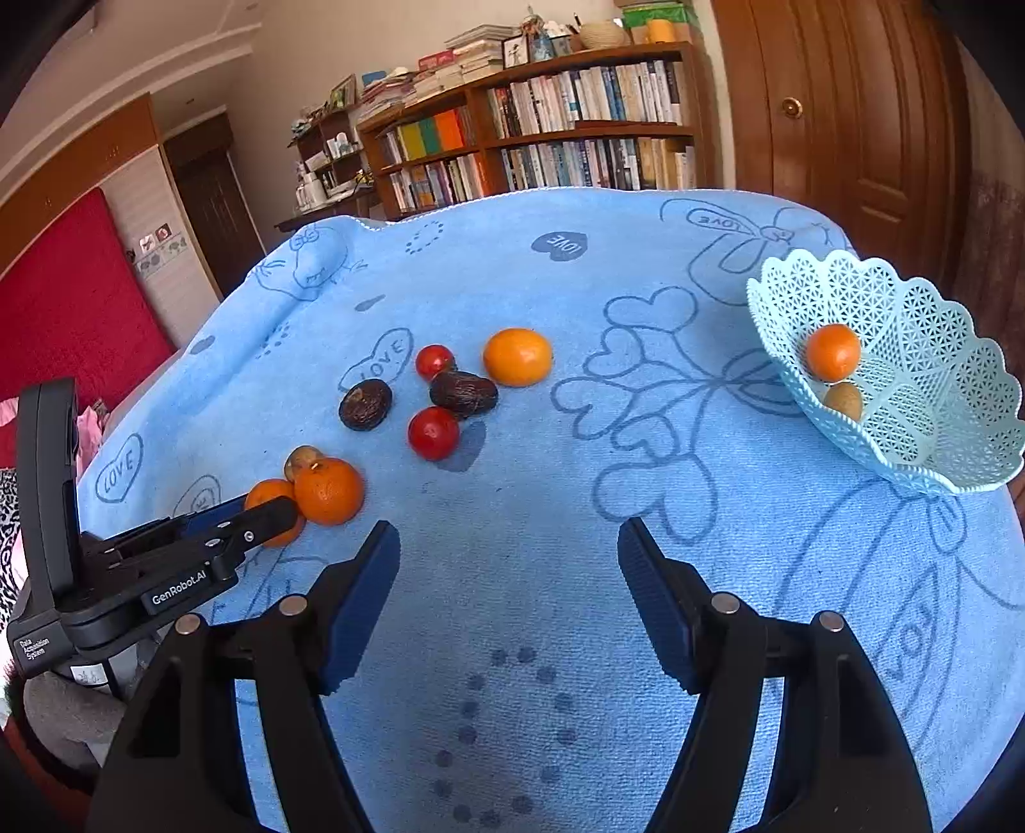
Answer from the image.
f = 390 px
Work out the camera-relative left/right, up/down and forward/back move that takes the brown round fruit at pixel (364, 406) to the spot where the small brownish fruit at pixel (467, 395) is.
right 7 centimeters, then up 1 centimeter, then back 2 centimeters
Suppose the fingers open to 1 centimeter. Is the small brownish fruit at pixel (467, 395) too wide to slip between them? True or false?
true
